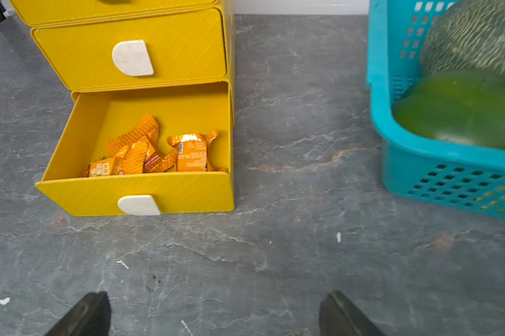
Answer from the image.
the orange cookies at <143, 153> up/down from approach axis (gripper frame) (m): down by 0.059
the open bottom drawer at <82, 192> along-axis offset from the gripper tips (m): 0.157
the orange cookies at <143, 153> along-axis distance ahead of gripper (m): 0.216
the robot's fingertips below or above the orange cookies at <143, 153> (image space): below
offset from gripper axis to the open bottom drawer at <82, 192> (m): left by 0.128 and down by 0.068
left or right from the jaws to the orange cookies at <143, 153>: left
